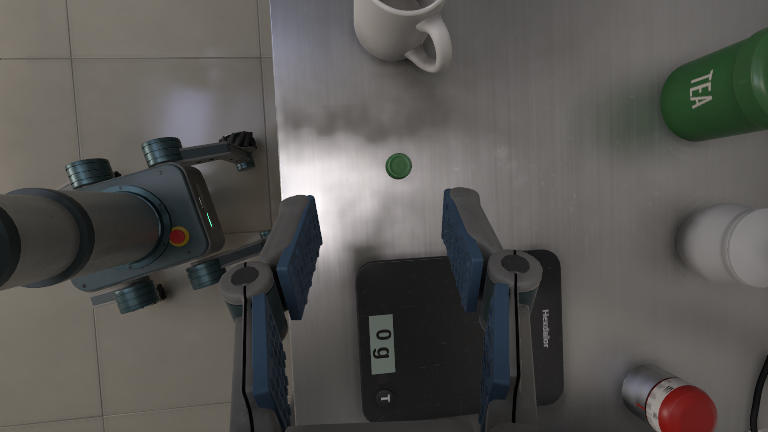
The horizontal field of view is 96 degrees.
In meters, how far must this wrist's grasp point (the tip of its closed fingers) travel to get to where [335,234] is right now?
0.230

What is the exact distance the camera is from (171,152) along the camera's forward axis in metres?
0.873

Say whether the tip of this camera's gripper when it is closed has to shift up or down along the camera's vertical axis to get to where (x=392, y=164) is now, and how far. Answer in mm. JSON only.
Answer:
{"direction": "up", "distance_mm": 60}

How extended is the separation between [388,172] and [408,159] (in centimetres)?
2.4

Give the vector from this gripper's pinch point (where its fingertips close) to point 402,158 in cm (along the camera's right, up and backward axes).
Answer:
(2.0, 6.6, -21.8)

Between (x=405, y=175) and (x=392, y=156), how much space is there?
0.92 inches

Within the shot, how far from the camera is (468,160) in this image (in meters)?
0.373

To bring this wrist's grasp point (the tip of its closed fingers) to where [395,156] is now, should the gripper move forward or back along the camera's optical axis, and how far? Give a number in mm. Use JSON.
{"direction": "forward", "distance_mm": 217}

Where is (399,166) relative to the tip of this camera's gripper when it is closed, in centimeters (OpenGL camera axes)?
(1.7, 5.8, -21.8)

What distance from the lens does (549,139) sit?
0.382 metres

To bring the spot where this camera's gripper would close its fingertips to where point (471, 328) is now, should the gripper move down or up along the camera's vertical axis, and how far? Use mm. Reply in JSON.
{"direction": "down", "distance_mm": 110}

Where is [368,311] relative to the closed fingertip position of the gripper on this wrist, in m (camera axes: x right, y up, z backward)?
(-0.014, -0.089, -0.213)

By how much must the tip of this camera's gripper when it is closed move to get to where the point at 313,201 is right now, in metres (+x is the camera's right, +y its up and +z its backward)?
(-0.027, 0.013, -0.002)

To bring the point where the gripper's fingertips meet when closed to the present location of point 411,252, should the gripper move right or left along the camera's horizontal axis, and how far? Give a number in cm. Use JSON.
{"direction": "right", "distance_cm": 3.1}

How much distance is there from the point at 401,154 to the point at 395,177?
24mm

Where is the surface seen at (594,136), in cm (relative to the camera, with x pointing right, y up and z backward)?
(23.5, 8.9, -38.8)

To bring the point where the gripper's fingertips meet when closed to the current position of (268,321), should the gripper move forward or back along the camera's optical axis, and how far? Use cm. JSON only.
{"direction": "back", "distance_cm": 4.7}

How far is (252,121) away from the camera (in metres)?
1.209

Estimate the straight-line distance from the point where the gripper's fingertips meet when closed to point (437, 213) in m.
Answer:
0.243

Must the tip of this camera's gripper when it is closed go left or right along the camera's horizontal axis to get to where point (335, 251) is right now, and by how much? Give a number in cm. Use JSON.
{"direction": "left", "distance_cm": 4.9}
